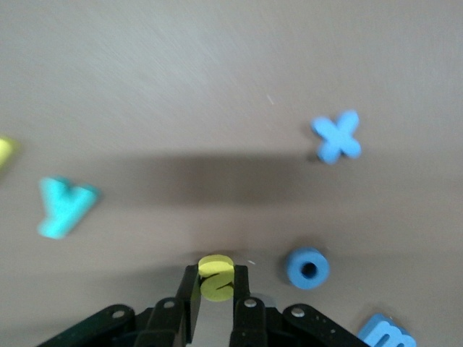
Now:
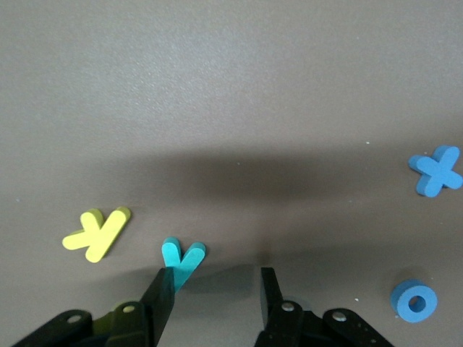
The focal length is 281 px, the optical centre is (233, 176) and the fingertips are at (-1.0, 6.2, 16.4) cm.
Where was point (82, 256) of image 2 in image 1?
out of view
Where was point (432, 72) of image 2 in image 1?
[337, 46]
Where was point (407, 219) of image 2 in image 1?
[306, 184]
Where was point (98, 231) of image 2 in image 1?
out of view
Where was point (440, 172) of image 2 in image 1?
[340, 137]
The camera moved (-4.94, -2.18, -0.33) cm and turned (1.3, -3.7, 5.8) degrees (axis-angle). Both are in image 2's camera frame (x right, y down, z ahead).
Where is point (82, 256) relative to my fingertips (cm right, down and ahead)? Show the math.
Same point in image 1: out of view, so can't triangulate
Estimated depth ≈ 15.6 cm
Right of the camera = (x − centre x) × depth ÷ focal length = (82 − 233) × 15.6 ÷ 281 = -8.4 cm
Down from the camera = (y − centre y) × depth ÷ focal length = (256 − 176) × 15.6 ÷ 281 = 4.4 cm
Offset = (right, down, depth) − fingertips = (-8.4, 4.4, 15.6) − (-1.0, 6.2, 16.4) = (-7.4, -1.8, -0.8) cm
If I closed now, would that point be between the fingertips? no
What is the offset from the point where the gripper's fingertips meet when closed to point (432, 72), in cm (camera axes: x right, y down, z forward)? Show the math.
Same point in image 1: (337, 46)
Lens distortion: small
Without the rotation = (337, 46) rotated by (-1.3, 3.7, -5.8) degrees = (343, 40)
Parallax in x = 343 − 432 = -89 px
Pixels from centre = 343 − 233 = 110 px
Depth = (focal length × move right − pixels from centre × move ahead) ÷ parallax = (281 × (-4.94) − 110 × (-0.33)) ÷ (-89) = (-1388.14 − (-36.3)) ÷ (-89) = -1351.84 ÷ (-89) = 15.2 cm
Right of the camera ≈ 10.9 cm
Down from the camera ≈ -5.7 cm
Offset = (right, down, depth) − fingertips = (10.9, -5.7, 15.2) − (-1.0, 6.2, 16.4) = (11.9, -11.9, -1.2) cm
If I closed now, would that point be between the fingertips? no
